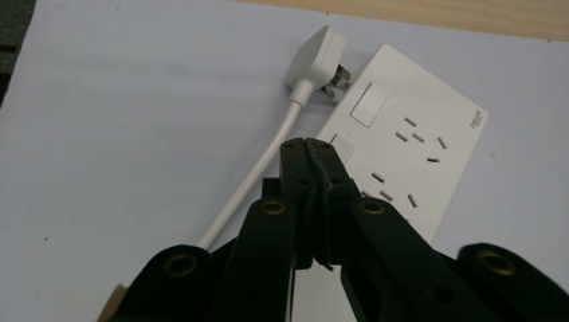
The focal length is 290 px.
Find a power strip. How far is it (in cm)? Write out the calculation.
Position in the image: (409, 141)
Opposite edges: (344, 97), (459, 178)
Size in pixels = √((459 - 344)² + (178 - 97)²) = 141 px
True size ≈ 8.4 cm
Depth = focal length × true size / size in pixels = 290 × 8.4 / 141 = 17.3 cm
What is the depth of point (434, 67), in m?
0.22
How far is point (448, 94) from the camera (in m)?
0.19
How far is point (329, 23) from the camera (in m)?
0.22
